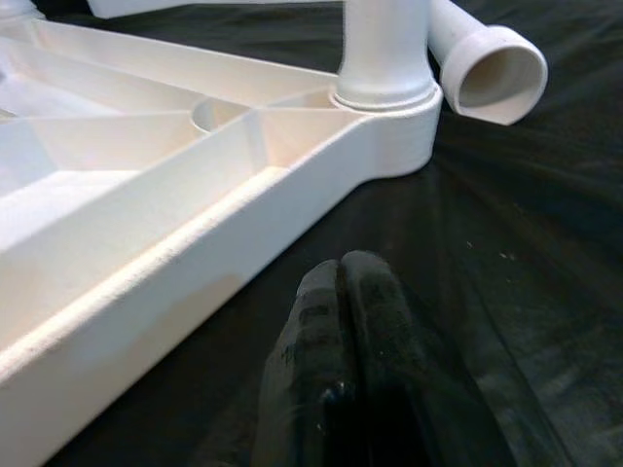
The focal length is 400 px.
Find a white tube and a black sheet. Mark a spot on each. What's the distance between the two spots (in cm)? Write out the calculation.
White tube: at (385, 75), depth ~ 16.5 cm
Black sheet: at (502, 233), depth ~ 15.7 cm
Offset in the image plane ~ 8.0 cm
Depth offset = 16.5 - 15.7 = 0.8 cm
Straight-line distance = sqrt(offset in the image plane**2 + depth offset**2) = sqrt(8.0**2 + 0.8**2) = 8.0 cm
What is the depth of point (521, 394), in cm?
10.9
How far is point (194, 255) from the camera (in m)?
0.12
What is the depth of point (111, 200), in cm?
13.6
